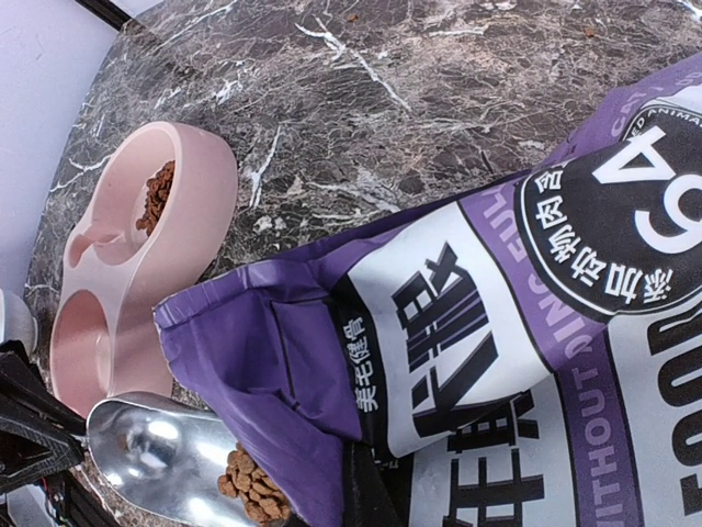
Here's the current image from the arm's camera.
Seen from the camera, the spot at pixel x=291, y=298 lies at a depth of 0.119 metres.
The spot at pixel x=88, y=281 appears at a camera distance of 0.278 metres.
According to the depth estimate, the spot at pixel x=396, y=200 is 0.231 metres from the camera.
